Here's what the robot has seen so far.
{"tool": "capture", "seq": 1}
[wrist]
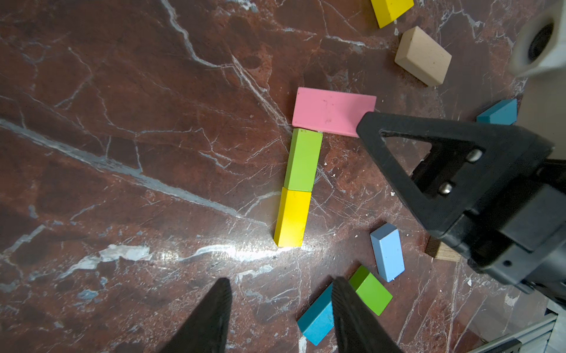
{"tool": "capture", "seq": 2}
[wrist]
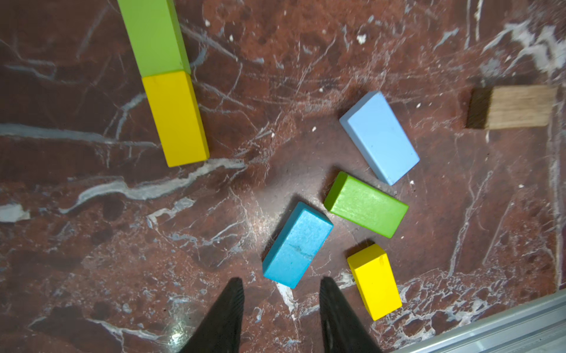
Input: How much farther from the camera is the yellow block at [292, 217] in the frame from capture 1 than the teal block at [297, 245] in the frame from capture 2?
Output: 0.028 m
